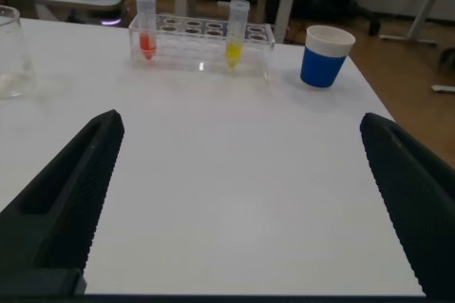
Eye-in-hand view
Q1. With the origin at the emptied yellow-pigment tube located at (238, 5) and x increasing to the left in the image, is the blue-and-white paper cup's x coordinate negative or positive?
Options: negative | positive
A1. negative

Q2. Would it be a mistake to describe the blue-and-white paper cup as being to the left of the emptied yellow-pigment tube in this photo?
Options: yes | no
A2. yes

